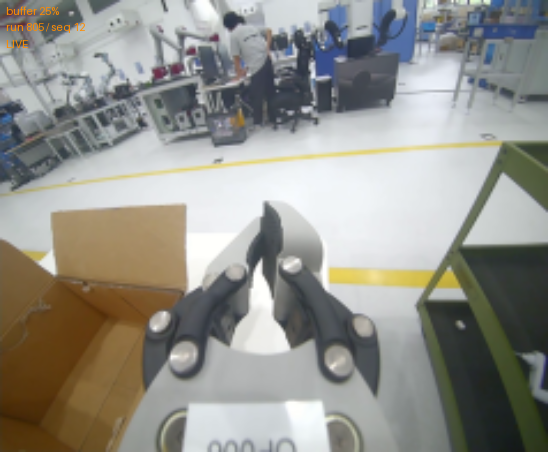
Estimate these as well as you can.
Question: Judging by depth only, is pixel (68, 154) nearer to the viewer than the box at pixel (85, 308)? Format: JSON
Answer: {"result": false}

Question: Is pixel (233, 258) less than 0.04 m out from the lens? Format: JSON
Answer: {"result": false}

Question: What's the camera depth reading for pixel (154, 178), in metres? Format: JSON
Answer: {"result_m": 2.48}

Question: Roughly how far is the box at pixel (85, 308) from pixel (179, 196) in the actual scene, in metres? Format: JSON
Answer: {"result_m": 1.75}

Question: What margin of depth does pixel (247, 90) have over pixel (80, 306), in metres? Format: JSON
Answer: {"result_m": 2.40}

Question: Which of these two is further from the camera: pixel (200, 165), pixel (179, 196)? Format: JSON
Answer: {"result": "pixel (200, 165)"}

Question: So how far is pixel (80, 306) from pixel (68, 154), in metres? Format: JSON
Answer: {"result_m": 5.53}

